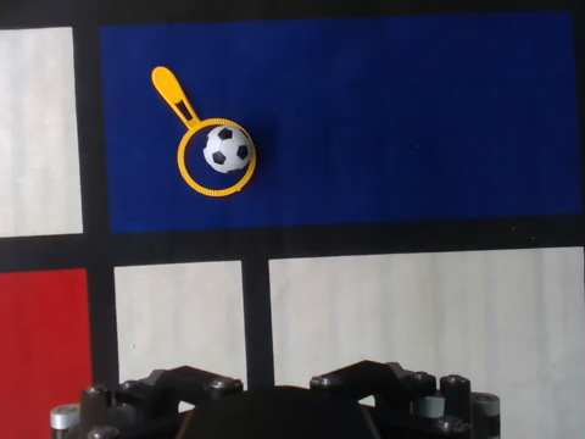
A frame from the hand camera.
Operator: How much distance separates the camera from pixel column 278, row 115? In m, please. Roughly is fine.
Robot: 0.43 m
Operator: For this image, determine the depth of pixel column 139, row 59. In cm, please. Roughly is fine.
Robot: 42 cm
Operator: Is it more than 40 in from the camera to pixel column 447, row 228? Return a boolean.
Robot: False
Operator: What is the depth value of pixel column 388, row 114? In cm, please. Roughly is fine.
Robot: 43 cm
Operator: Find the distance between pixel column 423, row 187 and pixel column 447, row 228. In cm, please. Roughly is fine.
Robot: 4 cm
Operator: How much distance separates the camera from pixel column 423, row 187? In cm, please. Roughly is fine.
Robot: 43 cm
